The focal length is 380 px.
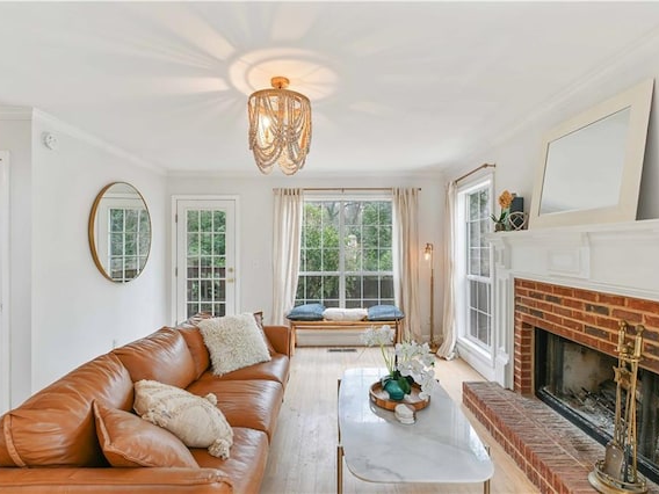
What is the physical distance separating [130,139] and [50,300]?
1.68m

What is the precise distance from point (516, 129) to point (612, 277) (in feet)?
5.52

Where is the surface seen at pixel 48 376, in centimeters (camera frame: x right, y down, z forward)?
(-228, 105, 313)

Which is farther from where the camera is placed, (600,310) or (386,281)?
(386,281)

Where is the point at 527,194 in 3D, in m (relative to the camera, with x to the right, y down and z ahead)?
(1.61, -0.43, 3.06)

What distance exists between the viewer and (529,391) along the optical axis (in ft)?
9.88

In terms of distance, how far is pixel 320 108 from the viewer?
113 inches

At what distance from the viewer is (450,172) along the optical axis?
5.01 metres

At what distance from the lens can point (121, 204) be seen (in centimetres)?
419

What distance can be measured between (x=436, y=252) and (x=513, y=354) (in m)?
2.34

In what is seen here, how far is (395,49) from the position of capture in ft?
6.60

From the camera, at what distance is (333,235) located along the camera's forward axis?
549cm

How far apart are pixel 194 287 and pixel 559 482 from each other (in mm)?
4775

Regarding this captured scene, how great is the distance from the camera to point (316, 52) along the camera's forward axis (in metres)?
2.04

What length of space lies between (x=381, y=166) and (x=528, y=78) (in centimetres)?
258

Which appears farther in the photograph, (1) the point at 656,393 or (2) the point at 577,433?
(2) the point at 577,433

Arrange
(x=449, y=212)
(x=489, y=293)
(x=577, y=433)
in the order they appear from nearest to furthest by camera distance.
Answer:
1. (x=577, y=433)
2. (x=489, y=293)
3. (x=449, y=212)

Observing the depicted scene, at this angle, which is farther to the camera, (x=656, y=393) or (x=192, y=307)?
(x=192, y=307)

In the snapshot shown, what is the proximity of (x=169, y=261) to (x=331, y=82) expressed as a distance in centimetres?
400

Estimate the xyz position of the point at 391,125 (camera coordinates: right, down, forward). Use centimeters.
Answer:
(54, -105, 329)

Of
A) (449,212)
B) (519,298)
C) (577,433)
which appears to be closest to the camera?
(577,433)

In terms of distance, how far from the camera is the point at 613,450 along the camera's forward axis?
73.0 inches

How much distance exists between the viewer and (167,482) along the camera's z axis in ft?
4.07
